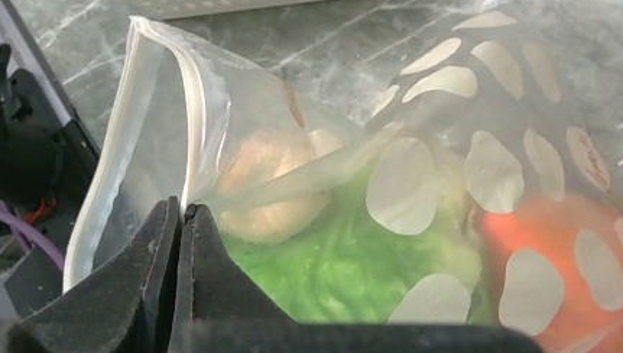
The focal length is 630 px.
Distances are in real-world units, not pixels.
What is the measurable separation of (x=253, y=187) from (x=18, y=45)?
464 millimetres

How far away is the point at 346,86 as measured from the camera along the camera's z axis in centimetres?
40.5

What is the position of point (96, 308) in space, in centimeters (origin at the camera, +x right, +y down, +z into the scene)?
(-2.8, 1.8, 8.1)

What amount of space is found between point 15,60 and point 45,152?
0.457 ft

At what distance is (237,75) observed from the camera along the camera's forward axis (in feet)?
0.572

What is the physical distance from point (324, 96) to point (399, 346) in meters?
0.380

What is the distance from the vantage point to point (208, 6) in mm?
434

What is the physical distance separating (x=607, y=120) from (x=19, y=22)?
19.02 inches

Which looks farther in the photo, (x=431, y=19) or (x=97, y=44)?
(x=97, y=44)

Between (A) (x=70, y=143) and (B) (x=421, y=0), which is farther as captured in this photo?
(A) (x=70, y=143)

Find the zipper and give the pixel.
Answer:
(197, 104)

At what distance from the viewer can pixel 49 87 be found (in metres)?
0.509

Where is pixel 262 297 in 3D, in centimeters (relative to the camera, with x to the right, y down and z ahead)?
(-0.7, 1.7, 9.0)

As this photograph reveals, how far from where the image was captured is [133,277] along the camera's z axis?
0.094m

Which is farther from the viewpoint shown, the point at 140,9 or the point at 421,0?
the point at 140,9

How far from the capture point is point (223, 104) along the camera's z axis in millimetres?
160

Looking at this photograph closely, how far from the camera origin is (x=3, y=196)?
0.431m

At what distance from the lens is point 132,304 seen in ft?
0.271
